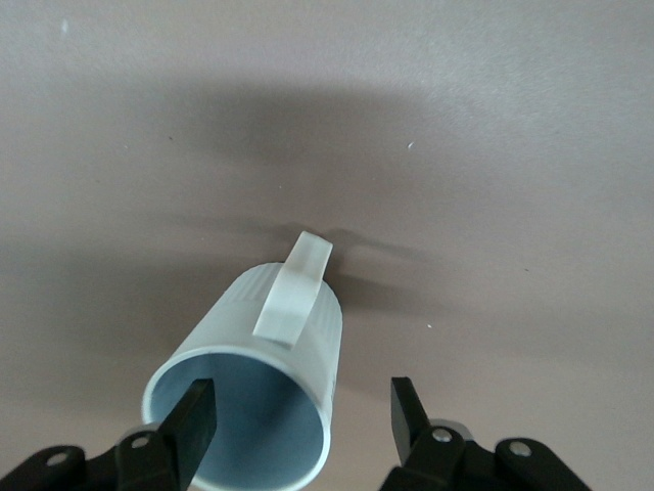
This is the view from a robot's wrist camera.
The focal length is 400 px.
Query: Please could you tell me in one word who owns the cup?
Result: Unknown
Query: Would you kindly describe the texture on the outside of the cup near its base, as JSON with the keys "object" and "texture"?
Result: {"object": "cup", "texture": "ridged"}
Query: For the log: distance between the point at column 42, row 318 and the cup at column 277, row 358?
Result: 23.2cm.
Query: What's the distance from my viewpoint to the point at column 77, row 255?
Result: 25.5cm.
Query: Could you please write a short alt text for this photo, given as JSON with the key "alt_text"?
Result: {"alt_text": "A pale cup with a handle lies on its side on a plain surface, its open end near two black gripper fingers."}
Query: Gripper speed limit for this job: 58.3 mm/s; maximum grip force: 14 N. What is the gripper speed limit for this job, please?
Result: 58.3 mm/s
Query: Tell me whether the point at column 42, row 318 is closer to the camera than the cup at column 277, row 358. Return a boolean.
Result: False
